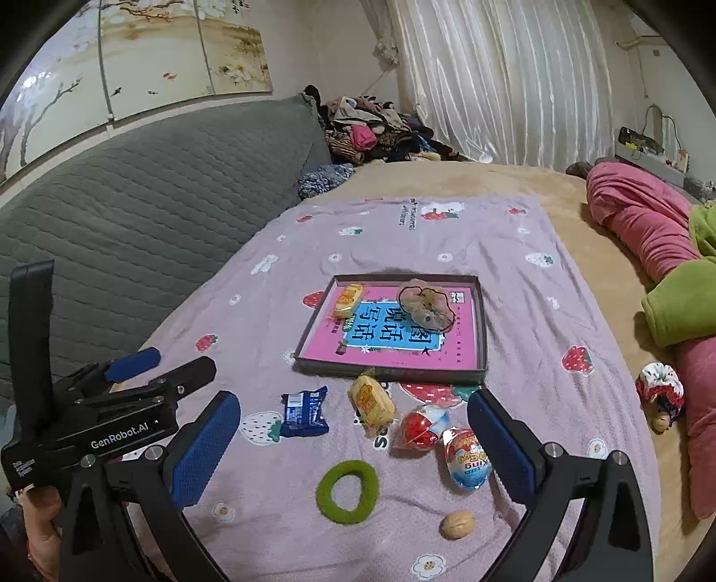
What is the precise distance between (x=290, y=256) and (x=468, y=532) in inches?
28.83

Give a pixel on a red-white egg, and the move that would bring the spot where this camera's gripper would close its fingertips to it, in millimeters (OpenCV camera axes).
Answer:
[420, 428], offset (71, 92, 153)

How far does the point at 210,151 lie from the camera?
800 millimetres

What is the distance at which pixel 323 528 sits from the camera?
0.243 m

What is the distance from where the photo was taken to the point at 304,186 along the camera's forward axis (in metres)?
1.274

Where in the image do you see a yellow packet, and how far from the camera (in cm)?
[371,401], 35.1 cm

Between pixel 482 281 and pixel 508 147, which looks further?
pixel 508 147

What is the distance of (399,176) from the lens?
1.242m

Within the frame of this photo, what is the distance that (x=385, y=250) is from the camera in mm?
673

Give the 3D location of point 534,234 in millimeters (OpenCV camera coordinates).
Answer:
(489, -214, 617)

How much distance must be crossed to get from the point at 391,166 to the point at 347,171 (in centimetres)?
27.2

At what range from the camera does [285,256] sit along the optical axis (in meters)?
0.750

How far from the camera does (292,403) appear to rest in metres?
0.375

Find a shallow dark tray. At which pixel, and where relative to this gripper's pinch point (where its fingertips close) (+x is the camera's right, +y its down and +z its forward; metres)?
(389, 372), offset (0.048, 0.050, 0.267)

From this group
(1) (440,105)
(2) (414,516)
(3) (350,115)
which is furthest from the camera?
(1) (440,105)

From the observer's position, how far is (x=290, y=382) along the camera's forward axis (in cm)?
44.0

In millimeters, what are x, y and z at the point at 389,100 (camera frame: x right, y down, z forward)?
(321, -1992, 2000)

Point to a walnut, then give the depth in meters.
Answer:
[457,525], 0.206 meters

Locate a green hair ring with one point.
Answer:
(347, 491)

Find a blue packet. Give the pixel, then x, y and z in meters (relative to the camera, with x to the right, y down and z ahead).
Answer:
[304,412], at (-0.071, 0.139, 0.364)

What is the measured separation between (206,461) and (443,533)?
0.279 m

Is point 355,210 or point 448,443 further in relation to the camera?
point 355,210

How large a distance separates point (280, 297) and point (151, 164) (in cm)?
63.1
